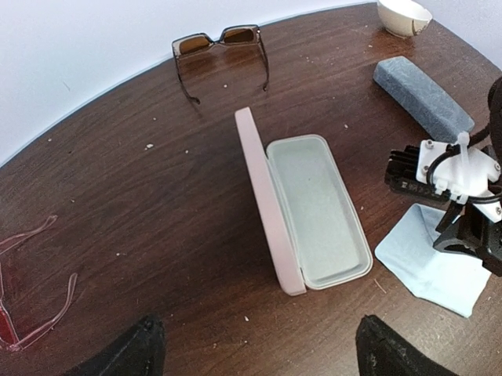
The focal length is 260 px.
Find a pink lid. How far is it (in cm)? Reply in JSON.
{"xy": [285, 260], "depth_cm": 16.6}
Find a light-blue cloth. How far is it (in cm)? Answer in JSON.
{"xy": [450, 280], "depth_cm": 22.0}
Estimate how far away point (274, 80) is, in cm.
35.9
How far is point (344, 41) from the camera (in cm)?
40.8
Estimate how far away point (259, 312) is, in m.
0.23
